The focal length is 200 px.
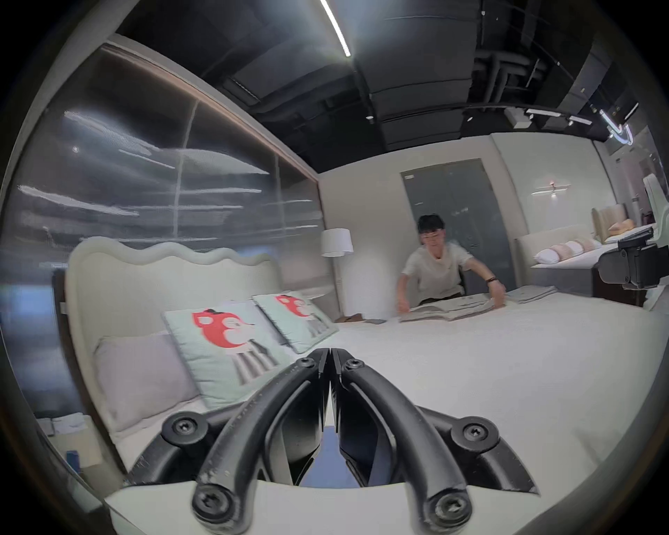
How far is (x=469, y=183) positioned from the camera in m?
2.409

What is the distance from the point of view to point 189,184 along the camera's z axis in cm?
100.2

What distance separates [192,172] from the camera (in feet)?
3.373

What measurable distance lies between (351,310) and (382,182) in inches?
80.39

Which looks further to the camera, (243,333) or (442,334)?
(442,334)

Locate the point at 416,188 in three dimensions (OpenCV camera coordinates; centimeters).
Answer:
(124.1, -118.8, 270.1)

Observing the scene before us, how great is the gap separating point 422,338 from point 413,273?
2.757 ft

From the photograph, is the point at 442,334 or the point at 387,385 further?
the point at 442,334

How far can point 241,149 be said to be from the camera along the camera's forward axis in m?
1.553

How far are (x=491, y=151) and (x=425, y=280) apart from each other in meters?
2.846

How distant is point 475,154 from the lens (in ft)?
7.687

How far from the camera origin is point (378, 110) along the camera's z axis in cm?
192.8

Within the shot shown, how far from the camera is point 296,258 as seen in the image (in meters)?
2.146

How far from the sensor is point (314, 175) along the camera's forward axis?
3135 mm

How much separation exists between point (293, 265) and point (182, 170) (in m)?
1.386

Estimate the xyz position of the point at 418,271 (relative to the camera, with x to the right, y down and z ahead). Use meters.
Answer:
(0.683, 0.039, 1.533)

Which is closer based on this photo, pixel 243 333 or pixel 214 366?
pixel 214 366

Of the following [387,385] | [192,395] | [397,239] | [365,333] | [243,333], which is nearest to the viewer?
[387,385]

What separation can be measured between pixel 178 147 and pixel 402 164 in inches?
116.12

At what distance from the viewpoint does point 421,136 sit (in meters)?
2.472

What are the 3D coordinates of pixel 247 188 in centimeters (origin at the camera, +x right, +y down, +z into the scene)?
(-78.4, -70.0, 157.8)

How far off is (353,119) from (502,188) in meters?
2.774

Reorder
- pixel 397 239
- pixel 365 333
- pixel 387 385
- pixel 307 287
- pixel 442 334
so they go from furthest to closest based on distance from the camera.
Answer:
pixel 397 239 > pixel 307 287 > pixel 365 333 > pixel 442 334 > pixel 387 385
